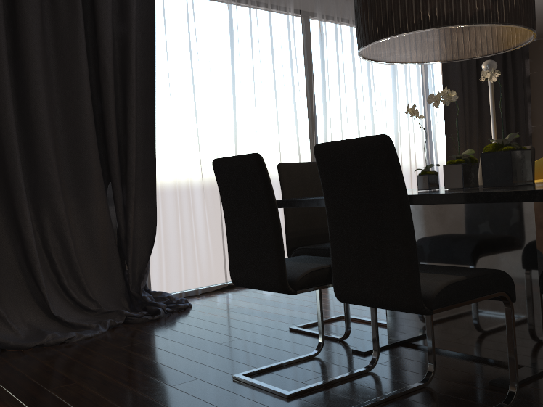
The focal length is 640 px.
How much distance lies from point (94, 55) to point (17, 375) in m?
2.31

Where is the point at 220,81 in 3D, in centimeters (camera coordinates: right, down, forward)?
(-43, -103, 542)

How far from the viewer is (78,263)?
14.1ft

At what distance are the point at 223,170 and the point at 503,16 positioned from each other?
4.27 ft

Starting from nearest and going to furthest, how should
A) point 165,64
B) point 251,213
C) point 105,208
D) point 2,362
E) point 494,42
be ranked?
point 251,213, point 494,42, point 2,362, point 105,208, point 165,64

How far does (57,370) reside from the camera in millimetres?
3248

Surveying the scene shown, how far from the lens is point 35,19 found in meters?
4.18

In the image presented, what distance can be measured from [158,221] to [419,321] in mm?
2496

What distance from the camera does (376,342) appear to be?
2787mm

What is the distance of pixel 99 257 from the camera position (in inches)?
177

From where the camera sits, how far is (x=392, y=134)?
22.4ft

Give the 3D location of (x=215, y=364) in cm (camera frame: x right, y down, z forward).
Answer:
(-27, 77, 310)

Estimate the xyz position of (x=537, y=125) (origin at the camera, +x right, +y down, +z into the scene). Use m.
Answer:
(3.47, -1.02, 8.07)

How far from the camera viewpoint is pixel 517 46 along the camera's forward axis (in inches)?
116

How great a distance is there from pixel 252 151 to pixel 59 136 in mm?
1719

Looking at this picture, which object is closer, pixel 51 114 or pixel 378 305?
pixel 378 305

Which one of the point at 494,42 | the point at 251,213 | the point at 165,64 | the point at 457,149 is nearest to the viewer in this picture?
the point at 251,213

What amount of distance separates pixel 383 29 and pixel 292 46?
337 centimetres

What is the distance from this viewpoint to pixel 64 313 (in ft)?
13.6

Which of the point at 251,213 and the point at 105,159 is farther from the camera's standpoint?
the point at 105,159

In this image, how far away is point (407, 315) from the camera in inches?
123

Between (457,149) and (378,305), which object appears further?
(457,149)

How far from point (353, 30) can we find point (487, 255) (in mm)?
4310
